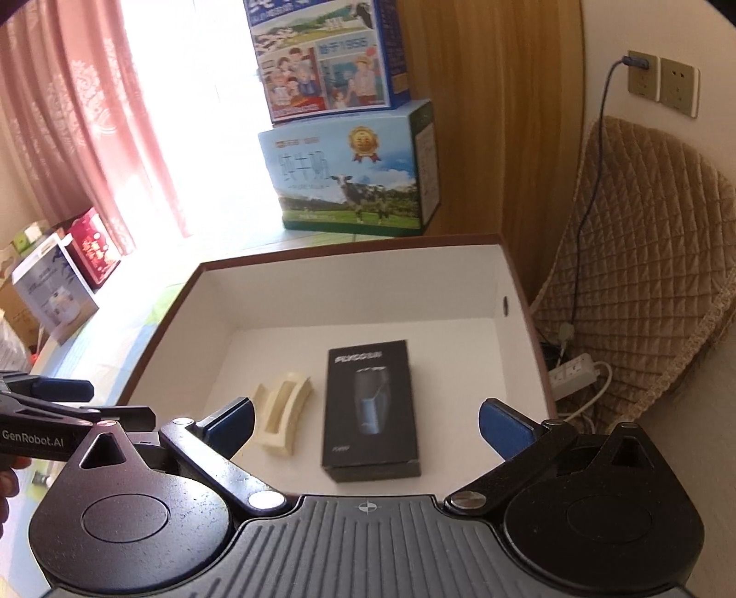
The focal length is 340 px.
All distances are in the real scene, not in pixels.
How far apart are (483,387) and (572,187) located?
0.637m

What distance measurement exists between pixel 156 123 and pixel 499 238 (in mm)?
1561

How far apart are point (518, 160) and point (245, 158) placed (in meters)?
1.418

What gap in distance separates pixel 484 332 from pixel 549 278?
1.648 ft

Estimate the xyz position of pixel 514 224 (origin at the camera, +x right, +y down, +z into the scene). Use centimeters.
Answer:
(35.0, -22.4, 74.8)

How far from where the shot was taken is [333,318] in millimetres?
424

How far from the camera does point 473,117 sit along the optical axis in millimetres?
572

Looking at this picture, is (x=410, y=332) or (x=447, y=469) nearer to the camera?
(x=447, y=469)

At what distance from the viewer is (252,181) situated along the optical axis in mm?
1645

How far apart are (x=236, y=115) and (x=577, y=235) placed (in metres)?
1.597

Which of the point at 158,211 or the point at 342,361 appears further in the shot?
the point at 158,211

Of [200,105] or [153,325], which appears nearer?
[153,325]

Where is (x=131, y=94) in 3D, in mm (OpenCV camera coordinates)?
(-1044, -993, 1013)

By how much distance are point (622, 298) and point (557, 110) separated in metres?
0.411

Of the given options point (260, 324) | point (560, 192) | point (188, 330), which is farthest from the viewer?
point (560, 192)

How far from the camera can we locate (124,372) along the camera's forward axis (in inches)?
17.39

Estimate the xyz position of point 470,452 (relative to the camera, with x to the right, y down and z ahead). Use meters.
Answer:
(0.095, 0.124, 0.291)

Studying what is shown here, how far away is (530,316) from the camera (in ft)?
0.815

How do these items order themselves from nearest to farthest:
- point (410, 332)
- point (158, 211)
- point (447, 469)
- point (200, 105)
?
1. point (447, 469)
2. point (410, 332)
3. point (200, 105)
4. point (158, 211)

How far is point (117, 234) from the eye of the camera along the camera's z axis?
1447mm

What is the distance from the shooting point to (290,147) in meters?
0.505

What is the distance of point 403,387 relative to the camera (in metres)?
0.302

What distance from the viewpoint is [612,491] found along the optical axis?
0.051m
